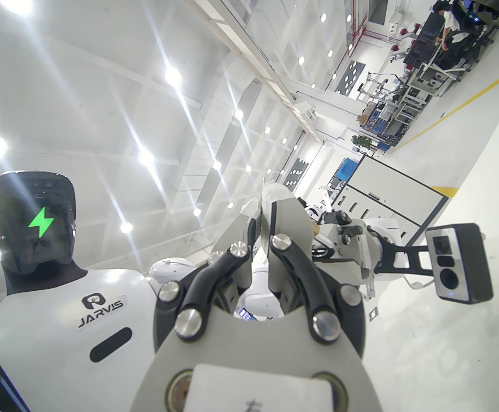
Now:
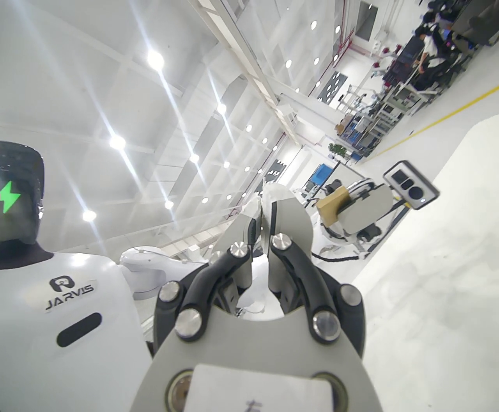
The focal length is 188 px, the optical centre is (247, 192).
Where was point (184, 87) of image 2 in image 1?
[202, 99]
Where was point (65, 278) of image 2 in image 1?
[96, 295]
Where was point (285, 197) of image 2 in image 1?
moved
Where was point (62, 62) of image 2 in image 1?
[88, 90]
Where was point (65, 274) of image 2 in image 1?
[97, 291]
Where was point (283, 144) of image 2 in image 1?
[303, 142]
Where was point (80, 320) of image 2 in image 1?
[111, 335]
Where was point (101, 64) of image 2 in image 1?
[123, 88]
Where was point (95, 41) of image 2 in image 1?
[116, 67]
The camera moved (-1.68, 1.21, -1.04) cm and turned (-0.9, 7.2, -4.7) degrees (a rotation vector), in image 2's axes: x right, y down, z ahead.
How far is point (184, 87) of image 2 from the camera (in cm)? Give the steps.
Same point in image 1: (202, 99)
Lens distortion: small
Without the rotation = (202, 99) rotated by (0.9, -7.2, 4.7) degrees = (184, 87)
Disparity in x = 184 - 184 = 0 px, too small to triangulate
Depth ≈ 363.9 cm
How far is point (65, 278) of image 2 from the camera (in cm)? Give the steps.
Same point in image 1: (96, 295)
Lens distortion: too large to triangulate
Depth ≈ 30.6 cm
